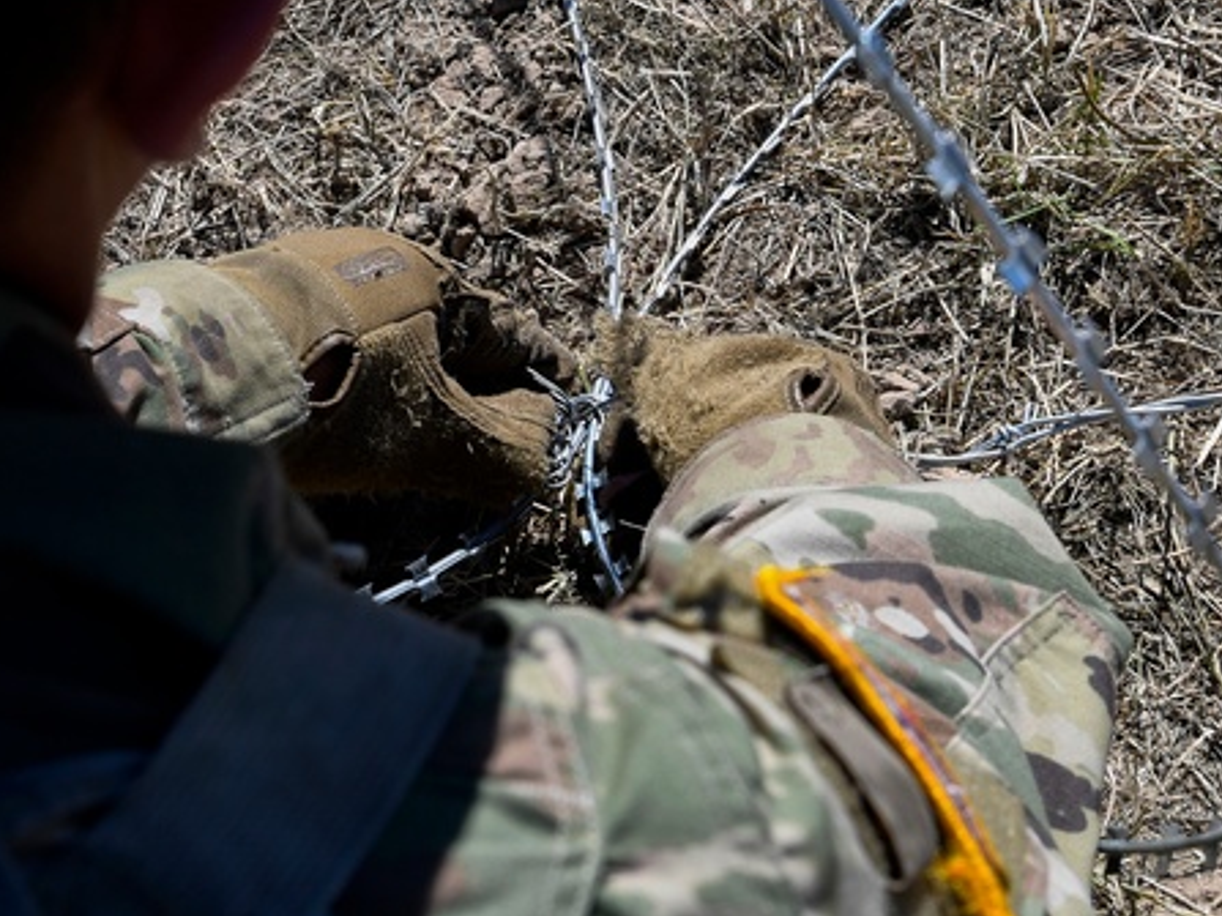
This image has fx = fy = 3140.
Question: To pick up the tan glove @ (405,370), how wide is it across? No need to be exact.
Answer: 12 cm.

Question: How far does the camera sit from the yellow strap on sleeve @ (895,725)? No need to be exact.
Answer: 92 cm.

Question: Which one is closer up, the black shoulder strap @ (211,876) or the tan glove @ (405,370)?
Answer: The black shoulder strap.

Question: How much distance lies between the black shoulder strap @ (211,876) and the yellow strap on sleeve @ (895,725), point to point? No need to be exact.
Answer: 24 cm.

